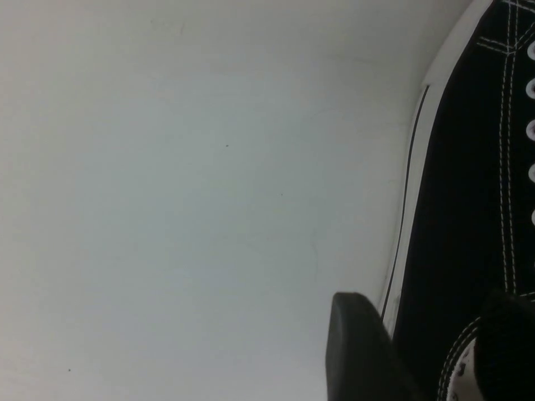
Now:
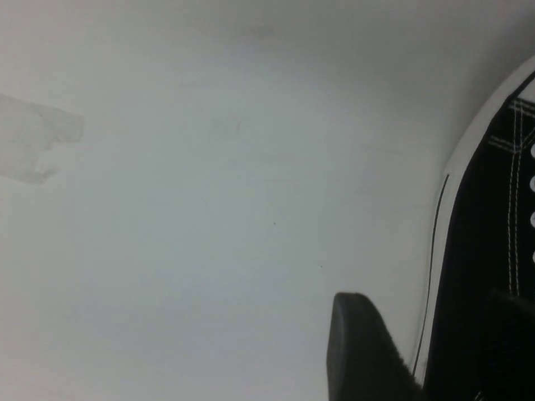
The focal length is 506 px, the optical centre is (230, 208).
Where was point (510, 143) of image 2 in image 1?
[502, 44]
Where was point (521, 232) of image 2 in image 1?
[514, 145]
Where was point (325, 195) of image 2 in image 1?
[286, 113]
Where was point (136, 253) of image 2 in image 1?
[63, 184]
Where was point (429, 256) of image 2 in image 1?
[401, 182]
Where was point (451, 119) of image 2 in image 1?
[429, 24]
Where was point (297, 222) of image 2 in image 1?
[253, 145]
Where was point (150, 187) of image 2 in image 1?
[77, 104]
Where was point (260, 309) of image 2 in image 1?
[212, 246]
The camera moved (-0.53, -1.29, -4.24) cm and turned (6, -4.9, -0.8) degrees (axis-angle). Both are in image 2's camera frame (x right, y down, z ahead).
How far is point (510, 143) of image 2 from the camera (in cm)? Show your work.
Match in image 1: (502, 44)
Lens distortion: small
Without the rotation = (502, 44) rotated by (-6, 4.9, 0.8) degrees = (554, 98)
Parallax in y = 98 - 143 = -45 px
Pixels from centre = 98 - 208 = -110 px
Depth = (focal length × move down - pixels from centre × move ahead) / parallax = (506 × (-1.29) - (-110) × (-4.24)) / (-45) = (-652.74 - 466.4) / (-45) = -1119.14 / (-45) = 24.9 cm
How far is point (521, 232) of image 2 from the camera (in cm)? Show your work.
Match in image 1: (514, 145)
Lens distortion: small
Without the rotation = (514, 145) rotated by (-6, 4.9, 0.8) degrees = (572, 201)
Parallax in x = 572 - 521 = 51 px
Pixels from centre = 572 - 230 = 342 px
Depth = (focal length × move right - pixels from centre × move ahead) / parallax = (506 × (-0.53) - 342 × (-4.24)) / 51 = (-268.18 - (-1450.08)) / 51 = 1181.9 / 51 = 23.2 cm
